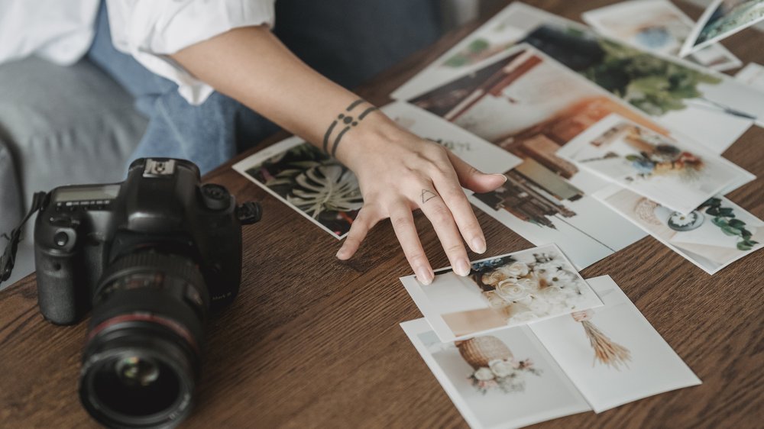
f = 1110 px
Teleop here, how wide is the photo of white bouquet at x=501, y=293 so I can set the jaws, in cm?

8.9 cm

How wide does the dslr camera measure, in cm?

13.5 cm

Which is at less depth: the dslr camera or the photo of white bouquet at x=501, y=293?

the dslr camera

